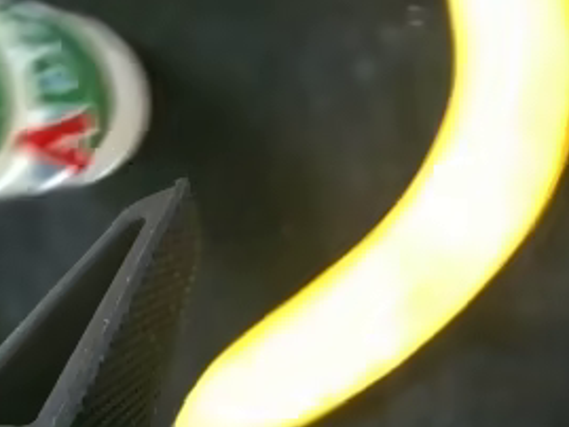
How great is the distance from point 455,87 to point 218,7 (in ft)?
0.25

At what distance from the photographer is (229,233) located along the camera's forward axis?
0.733 feet

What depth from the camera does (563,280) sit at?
19.3cm

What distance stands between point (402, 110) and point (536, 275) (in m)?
0.06

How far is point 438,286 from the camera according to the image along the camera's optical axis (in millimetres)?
178

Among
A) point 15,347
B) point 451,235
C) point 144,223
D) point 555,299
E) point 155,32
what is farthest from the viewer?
point 155,32

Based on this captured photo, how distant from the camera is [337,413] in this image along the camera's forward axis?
220mm

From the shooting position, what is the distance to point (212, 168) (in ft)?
0.73

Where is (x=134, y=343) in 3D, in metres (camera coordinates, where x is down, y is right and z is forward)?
(0.019, -0.021, 0.102)

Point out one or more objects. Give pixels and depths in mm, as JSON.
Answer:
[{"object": "banana", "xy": [462, 178], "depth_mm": 173}]

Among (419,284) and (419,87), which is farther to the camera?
(419,87)

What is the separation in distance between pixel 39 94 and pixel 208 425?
103 mm

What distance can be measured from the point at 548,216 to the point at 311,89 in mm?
80

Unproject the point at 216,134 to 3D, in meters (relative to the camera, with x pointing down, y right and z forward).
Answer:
(-0.024, -0.020, 0.220)

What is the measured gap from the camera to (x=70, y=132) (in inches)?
7.38

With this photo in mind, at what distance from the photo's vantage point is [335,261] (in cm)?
21.4

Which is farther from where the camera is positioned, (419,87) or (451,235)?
(419,87)

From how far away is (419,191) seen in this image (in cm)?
17.9
